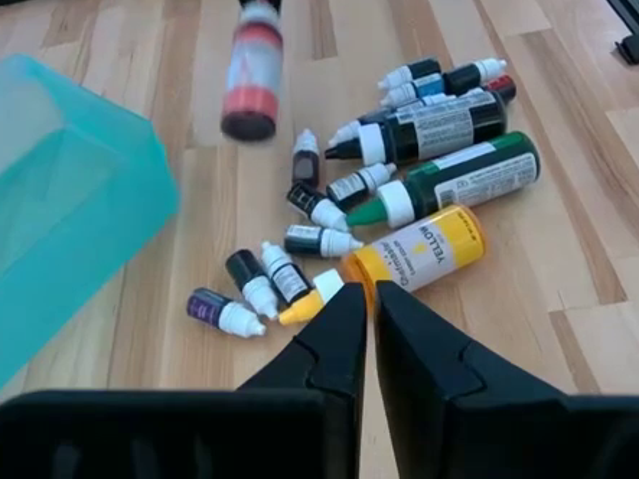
- From fingertips to the yellow bottle at column 430, row 248, what's the distance, in centimetres? Say it as you would aloud.
- fifteen centimetres
- Approach-axis distance from fingertips to the green bottle at column 485, row 170, please. (Unit: centimetres) Say it as you would aloud.
- seventeen centimetres
- Which way must you shift to be aligned with the green bottle at column 485, row 170: left or right?
- right
